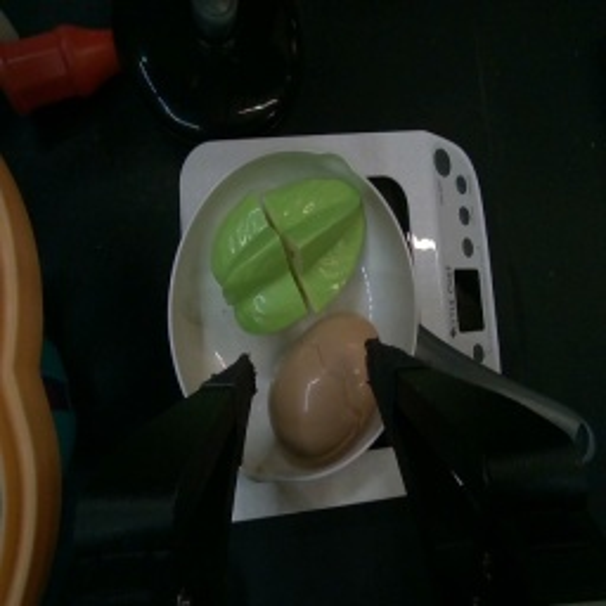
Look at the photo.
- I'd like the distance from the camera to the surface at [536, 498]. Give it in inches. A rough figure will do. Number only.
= 3
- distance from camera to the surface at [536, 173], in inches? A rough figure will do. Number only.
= 11
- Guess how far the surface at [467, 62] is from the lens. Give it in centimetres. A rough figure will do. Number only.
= 28
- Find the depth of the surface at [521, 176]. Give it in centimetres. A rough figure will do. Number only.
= 28
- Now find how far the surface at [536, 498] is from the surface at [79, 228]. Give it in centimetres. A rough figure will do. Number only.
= 26
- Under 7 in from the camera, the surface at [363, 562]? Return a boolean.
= False
